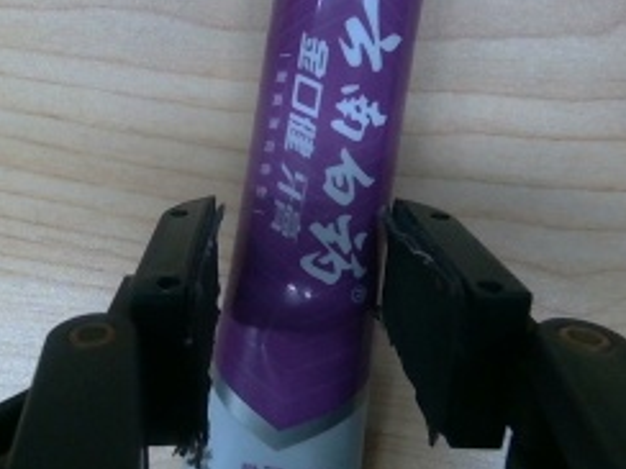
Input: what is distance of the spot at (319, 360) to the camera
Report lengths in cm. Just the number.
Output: 10.8
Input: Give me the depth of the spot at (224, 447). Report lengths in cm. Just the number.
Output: 10.9
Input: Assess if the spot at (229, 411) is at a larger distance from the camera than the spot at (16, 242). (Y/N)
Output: N
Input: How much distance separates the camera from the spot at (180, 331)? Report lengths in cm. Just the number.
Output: 7.3
